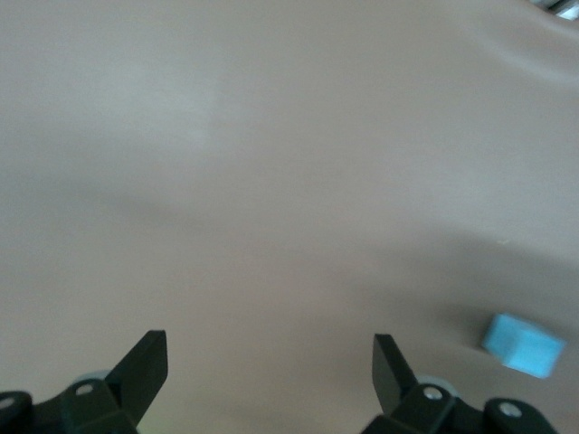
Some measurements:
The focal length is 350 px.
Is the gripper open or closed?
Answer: The gripper is open, with a wide gap between its two fingers.
Need depth of the blue block at (520,344) from the camera. Reply in plain English.
Answer: The blue block at (520,344) lies at roughly 0.486m from the camera.
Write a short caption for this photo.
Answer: Robot gripper above a pale surface
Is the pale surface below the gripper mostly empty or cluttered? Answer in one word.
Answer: Empty
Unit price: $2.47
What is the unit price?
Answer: The unit price is $2.47.
Quick one: the spot at pixel (126,392) or the spot at pixel (370,171), which is farther out from the camera? Reply in plain English.
Answer: Of the spot at pixel (370,171) and the spot at pixel (126,392), the more remote from the camera is the spot at pixel (370,171).
In three-dimensional space, how far apart are the spot at pixel (197,123) and the blue block at (520,344)? Reply in plain English.
Answer: Between the spot at pixel (197,123) and the blue block at (520,344), the distance is 0.567m.
